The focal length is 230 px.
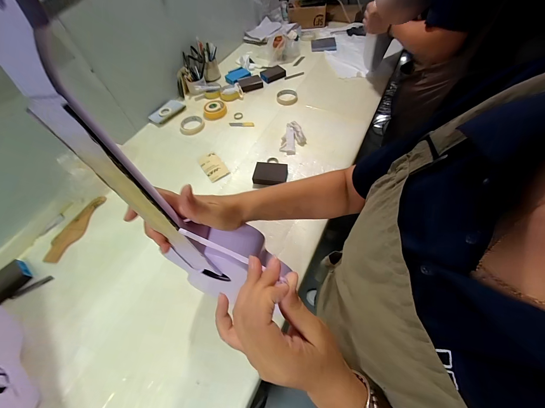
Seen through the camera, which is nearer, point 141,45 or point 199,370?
point 199,370

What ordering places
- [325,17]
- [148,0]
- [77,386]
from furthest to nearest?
[325,17], [148,0], [77,386]

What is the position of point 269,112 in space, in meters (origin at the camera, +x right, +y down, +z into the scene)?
(-0.013, -0.347, 0.882)

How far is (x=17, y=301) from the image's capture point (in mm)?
555

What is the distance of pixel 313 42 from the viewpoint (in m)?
1.107

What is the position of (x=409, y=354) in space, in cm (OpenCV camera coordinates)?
(10.4, 11.5, 17.7)

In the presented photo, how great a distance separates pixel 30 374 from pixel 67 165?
487 mm

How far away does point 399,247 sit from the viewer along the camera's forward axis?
20.3 cm

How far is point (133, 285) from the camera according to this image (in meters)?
0.556

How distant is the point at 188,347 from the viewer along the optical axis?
48.6cm

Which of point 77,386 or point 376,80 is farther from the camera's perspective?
point 376,80

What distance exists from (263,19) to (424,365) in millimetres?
1510

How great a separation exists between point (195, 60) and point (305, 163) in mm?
662

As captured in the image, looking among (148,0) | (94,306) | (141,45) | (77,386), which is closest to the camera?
(77,386)

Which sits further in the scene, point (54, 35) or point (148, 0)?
point (148, 0)

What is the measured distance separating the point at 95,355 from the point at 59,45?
2.540ft

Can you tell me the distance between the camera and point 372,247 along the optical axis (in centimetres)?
23.1

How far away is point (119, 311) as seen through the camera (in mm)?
528

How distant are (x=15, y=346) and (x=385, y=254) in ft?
2.379

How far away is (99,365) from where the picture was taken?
479mm

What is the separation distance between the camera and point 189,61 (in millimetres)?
969

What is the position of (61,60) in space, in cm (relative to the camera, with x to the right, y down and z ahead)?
(-58.1, -39.5, 63.9)

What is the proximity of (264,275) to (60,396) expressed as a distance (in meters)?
0.579
